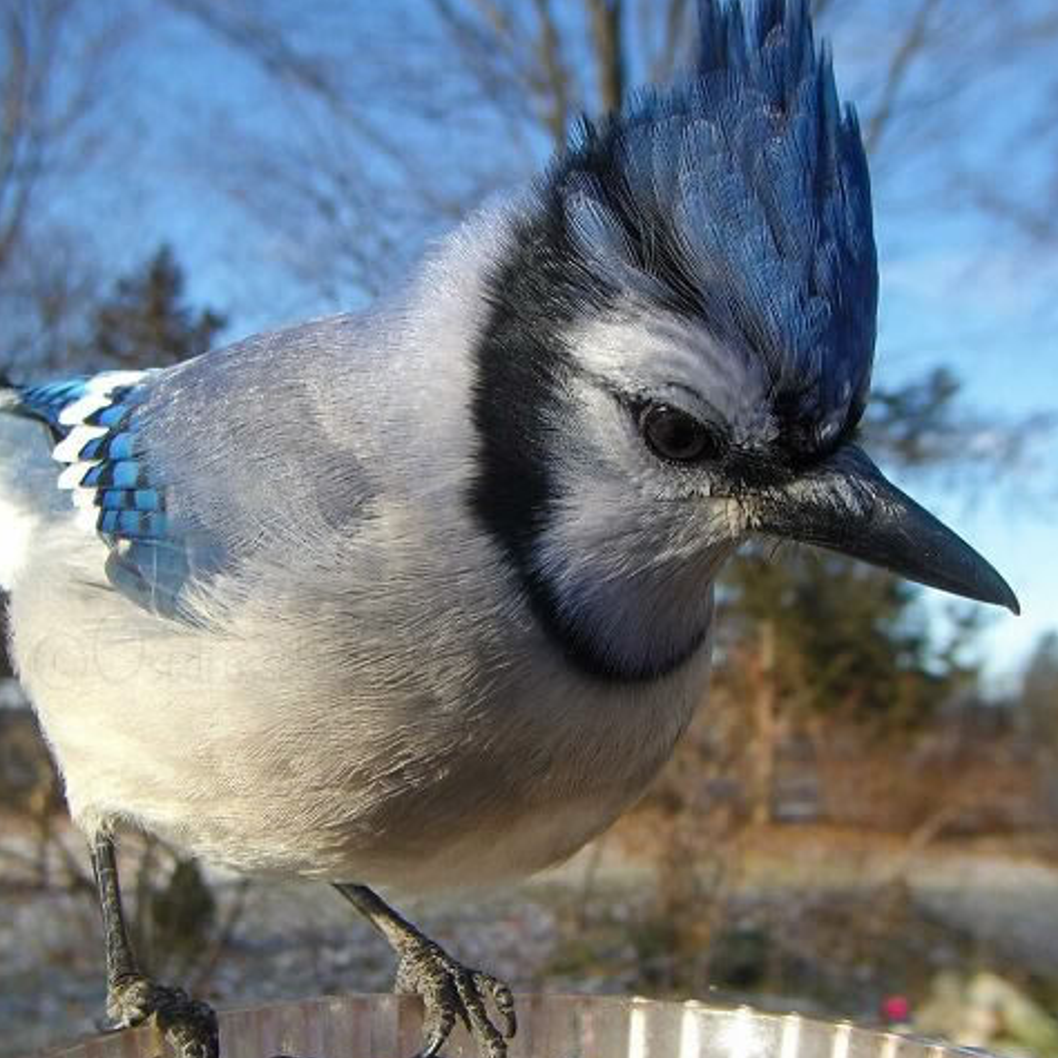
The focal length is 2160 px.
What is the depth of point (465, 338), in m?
0.241
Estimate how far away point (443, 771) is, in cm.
23.5
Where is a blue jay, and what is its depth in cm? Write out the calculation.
Location: (429, 505)
Endpoints: (39, 706), (876, 293)
Apparent size = sqrt((876 - 39)^2 + (706 - 293)^2) = 933 px
True size ≈ 10.3 cm
Distance = focal length * true size / apparent size = 2160 * 10.3 / 933 = 23.8 cm
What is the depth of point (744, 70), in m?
0.221
